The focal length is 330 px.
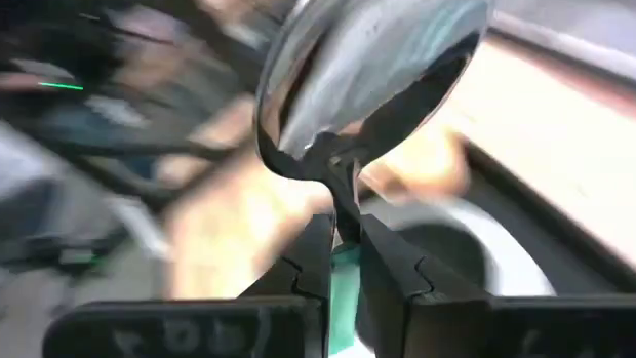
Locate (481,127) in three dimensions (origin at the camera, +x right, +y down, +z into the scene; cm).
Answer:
(26.0, -8.2, 52.7)

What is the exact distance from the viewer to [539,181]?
42.7 centimetres

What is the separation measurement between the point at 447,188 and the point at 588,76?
287 millimetres

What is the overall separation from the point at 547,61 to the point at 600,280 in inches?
14.71

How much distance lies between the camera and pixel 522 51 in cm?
58.2

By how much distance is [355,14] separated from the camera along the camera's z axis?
0.086 m

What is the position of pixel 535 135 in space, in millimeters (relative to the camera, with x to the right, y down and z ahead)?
(310, -61, 469)

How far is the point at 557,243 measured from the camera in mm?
369

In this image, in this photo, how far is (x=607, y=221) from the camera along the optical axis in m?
0.362

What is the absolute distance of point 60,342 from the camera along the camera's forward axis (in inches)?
1.34

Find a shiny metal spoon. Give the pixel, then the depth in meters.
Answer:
(372, 69), 0.095 meters

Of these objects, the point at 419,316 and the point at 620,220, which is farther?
the point at 620,220

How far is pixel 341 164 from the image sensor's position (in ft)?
0.361

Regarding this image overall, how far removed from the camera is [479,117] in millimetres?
541

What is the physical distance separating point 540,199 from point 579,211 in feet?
0.142

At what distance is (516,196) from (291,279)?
0.435 metres

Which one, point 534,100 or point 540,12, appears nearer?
point 534,100

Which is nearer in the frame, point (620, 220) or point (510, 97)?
point (620, 220)
